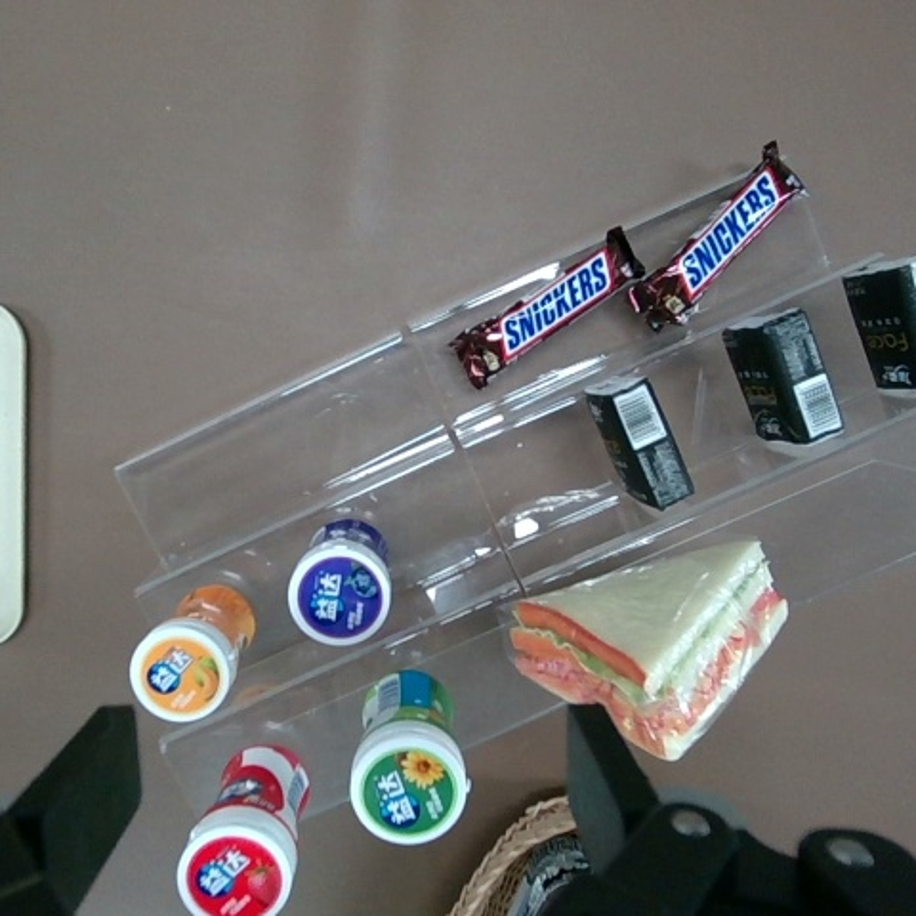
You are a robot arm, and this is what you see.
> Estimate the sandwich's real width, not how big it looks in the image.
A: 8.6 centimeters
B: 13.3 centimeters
B
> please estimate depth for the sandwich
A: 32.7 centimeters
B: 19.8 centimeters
A
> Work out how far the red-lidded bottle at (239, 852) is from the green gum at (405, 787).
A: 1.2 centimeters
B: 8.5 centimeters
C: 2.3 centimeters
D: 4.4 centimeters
B
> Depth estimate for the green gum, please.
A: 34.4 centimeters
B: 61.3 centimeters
A
